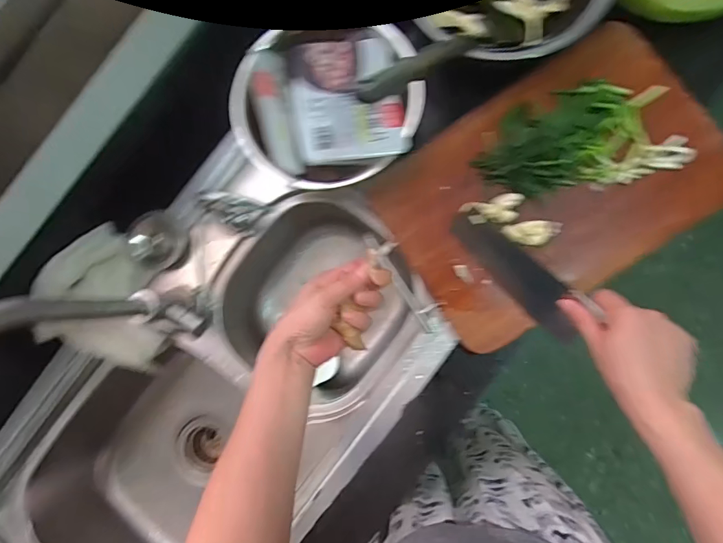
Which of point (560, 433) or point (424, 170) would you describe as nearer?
point (424, 170)

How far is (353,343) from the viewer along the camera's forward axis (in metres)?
0.438

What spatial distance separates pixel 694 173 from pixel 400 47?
0.381m

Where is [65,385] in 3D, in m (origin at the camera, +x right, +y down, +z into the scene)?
(-0.446, 0.172, 0.646)

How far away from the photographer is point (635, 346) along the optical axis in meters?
0.405

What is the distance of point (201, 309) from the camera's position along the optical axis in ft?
2.108

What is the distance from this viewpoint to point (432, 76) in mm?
630

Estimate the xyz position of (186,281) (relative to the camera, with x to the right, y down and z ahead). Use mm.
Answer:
(-260, 15, 636)

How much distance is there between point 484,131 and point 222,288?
0.438 m

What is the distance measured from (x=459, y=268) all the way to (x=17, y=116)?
1.793ft

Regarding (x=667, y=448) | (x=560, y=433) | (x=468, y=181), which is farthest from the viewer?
(x=560, y=433)

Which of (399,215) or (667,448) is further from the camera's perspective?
(399,215)

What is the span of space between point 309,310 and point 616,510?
1.253m

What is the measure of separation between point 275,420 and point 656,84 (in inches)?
23.26

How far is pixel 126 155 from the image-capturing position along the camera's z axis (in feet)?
2.105

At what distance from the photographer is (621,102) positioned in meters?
0.516

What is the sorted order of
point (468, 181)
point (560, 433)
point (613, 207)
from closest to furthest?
point (613, 207)
point (468, 181)
point (560, 433)

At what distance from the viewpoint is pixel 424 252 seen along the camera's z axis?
0.562 metres

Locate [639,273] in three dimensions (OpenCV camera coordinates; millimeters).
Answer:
(833, 7, 1288)

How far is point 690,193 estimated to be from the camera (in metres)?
0.492

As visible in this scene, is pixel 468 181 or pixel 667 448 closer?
pixel 667 448

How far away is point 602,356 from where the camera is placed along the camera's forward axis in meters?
0.424

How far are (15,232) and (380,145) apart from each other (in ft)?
1.552
